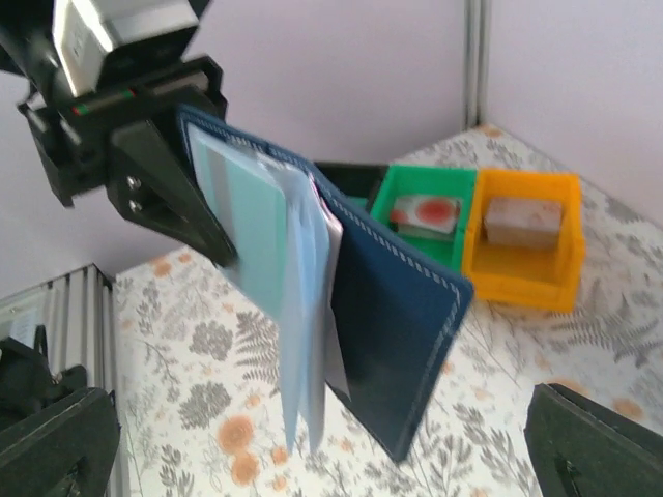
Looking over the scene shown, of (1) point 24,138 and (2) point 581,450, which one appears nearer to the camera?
(2) point 581,450

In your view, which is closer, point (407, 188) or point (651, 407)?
point (651, 407)

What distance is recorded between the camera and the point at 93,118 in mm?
199

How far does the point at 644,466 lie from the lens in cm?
6.3

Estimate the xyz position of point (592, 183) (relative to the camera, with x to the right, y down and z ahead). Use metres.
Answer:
(0.379, -0.094, 0.656)

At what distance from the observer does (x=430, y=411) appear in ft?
1.51

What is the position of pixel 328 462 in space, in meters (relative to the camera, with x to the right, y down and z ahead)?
(-0.003, 0.214, 0.442)

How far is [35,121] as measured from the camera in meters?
0.19

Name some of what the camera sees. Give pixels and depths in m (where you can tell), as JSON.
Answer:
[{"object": "black bin", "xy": [347, 178], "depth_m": 0.670}, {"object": "reddish blotch", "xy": [425, 213], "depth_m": 0.618}, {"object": "orange bin", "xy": [523, 271]}, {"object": "green bin", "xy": [443, 249]}]

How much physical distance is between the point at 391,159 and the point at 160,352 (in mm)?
524

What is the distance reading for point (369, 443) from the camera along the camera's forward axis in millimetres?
448

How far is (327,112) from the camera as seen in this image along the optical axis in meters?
0.73

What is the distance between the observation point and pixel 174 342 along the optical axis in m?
0.59

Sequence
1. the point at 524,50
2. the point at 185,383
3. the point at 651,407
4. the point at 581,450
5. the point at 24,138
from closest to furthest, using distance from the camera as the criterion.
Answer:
the point at 581,450
the point at 651,407
the point at 185,383
the point at 24,138
the point at 524,50

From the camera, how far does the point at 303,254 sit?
6.15 inches

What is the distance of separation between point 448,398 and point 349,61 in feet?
1.67

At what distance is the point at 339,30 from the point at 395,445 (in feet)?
2.05

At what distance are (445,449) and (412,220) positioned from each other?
11.68 inches
